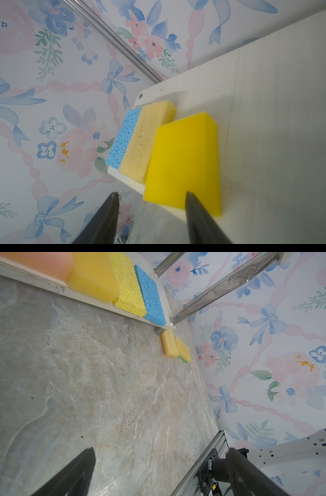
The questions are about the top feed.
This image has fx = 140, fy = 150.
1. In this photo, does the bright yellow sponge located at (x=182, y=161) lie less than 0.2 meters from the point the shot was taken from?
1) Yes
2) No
1
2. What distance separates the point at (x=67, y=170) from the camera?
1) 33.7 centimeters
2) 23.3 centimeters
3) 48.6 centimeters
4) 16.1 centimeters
3
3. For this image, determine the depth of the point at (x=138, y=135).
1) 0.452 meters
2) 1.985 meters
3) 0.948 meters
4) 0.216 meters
4
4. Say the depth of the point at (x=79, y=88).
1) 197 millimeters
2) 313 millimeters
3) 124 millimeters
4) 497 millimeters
4
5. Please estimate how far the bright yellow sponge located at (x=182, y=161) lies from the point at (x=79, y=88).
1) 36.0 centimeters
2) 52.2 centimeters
2
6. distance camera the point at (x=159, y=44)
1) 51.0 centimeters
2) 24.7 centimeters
1
